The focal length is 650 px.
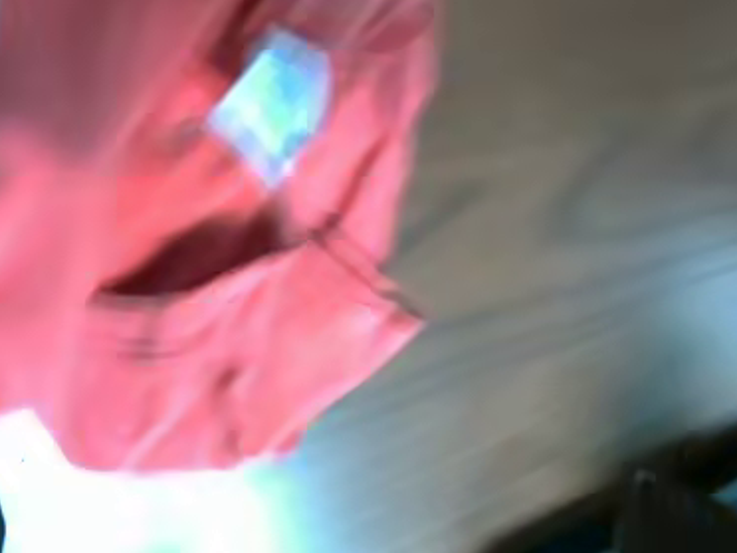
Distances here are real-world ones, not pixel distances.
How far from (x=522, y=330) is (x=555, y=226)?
0.175 ft

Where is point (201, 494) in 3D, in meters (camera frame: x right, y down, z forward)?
(-0.073, 0.094, 0.272)

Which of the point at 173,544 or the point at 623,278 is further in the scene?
the point at 623,278

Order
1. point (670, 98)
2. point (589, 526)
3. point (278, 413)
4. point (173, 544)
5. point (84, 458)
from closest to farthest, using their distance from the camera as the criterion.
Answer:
point (84, 458) < point (278, 413) < point (173, 544) < point (670, 98) < point (589, 526)

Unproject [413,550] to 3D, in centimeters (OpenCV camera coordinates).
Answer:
(2.2, 13.9, 32.8)

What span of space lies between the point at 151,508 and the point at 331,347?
0.108 meters

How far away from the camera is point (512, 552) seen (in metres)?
0.359

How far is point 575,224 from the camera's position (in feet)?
1.081

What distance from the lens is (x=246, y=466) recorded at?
0.279m

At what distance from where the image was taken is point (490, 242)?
12.20 inches

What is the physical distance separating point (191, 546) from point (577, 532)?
22.0 centimetres

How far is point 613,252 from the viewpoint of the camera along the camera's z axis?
344 millimetres

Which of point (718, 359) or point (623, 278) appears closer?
point (623, 278)

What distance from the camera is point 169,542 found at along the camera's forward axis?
270 mm

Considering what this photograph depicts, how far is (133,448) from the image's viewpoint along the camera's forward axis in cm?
19.8

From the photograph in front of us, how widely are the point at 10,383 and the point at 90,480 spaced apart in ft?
0.306

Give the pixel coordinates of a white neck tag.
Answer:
(274, 100)

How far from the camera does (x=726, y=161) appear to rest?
36.6 cm

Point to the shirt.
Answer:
(70, 221)
